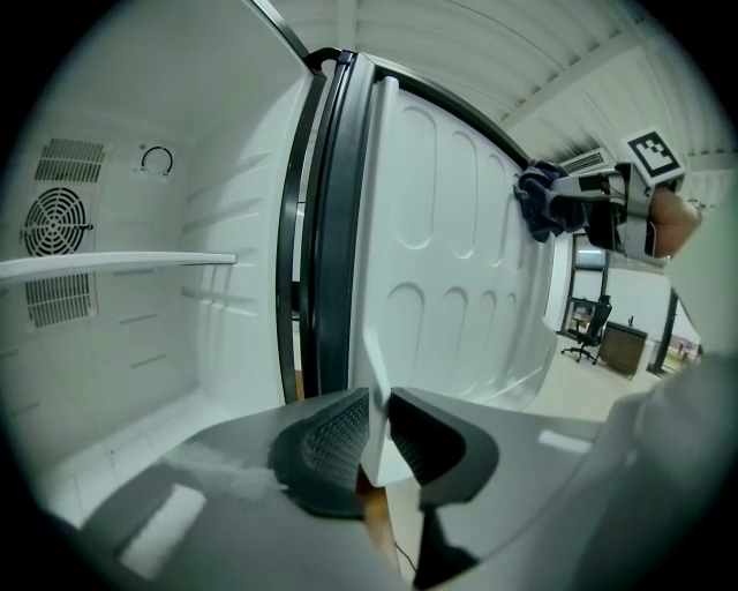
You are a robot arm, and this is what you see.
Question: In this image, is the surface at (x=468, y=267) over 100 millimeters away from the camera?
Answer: yep

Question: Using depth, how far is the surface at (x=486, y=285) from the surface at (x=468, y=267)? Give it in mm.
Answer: 41 millimeters

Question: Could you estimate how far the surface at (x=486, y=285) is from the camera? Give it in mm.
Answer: 190 millimeters

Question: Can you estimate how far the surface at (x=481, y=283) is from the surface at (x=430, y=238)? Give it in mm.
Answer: 90 millimeters

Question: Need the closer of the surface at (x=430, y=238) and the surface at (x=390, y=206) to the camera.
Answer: the surface at (x=390, y=206)

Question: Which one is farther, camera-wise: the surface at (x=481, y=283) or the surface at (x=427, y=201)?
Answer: the surface at (x=481, y=283)

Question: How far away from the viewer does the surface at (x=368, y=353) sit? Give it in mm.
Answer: 126 millimeters

